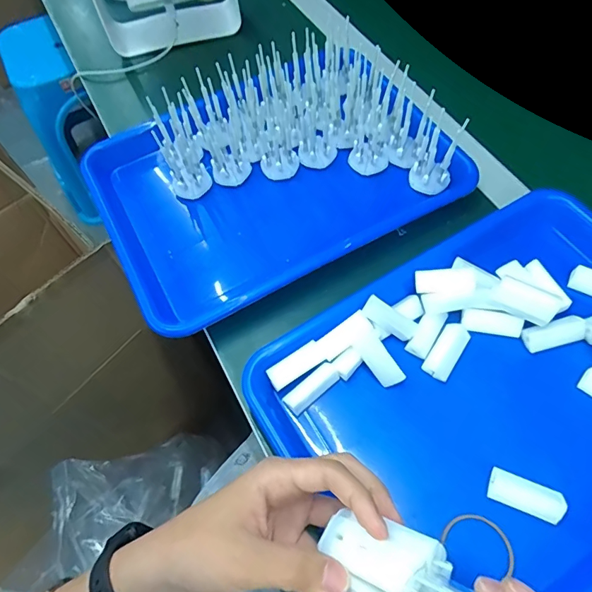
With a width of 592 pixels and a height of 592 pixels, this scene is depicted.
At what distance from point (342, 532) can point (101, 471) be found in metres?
0.562

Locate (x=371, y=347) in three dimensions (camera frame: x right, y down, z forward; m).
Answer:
(0.060, 0.040, 0.355)

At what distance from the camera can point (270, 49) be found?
1.486 ft

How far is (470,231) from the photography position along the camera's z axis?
0.391m

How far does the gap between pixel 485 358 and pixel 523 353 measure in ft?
0.098

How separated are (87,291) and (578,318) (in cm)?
49.6

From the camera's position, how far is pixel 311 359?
357 millimetres

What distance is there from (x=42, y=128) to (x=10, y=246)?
1.619 feet

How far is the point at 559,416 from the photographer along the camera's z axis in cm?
33.8

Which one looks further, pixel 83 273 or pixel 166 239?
pixel 83 273

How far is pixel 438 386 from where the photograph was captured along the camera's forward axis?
35.3 centimetres

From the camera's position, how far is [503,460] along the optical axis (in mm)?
325

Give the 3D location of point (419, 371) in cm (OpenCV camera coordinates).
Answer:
(9.7, 6.0, 35.7)

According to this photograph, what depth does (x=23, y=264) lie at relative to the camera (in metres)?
0.836

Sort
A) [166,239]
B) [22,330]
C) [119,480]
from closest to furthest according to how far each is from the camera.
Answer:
[166,239], [22,330], [119,480]

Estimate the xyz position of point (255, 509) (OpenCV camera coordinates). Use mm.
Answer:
(-22, 116, 246)

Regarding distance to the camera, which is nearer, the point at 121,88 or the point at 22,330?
the point at 22,330

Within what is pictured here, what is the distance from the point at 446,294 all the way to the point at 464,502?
15.3 cm

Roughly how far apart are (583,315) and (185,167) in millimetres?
383

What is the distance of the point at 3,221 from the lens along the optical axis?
0.772 metres

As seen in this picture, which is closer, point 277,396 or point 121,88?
point 277,396

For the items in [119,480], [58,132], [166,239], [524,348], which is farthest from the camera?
[58,132]

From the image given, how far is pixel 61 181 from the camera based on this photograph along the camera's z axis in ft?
4.226
